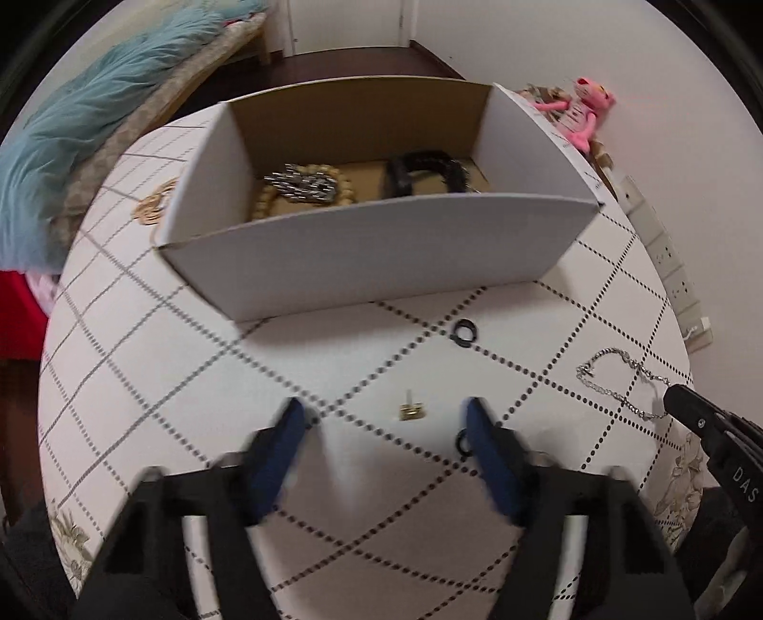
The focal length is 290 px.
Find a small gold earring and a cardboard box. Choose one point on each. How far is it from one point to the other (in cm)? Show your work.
Small gold earring: at (409, 412), depth ≈ 12.5 cm
Cardboard box: at (372, 250), depth ≈ 10.6 cm
Offset in the image plane ≈ 6.8 cm
Depth offset = 12.5 - 10.6 = 1.9 cm
Total distance = sqrt(offset in the image plane^2 + depth offset^2) = sqrt(6.8^2 + 1.9^2) = 7.1 cm
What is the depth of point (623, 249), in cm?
17.7
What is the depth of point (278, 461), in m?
0.082
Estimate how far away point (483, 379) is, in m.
0.135
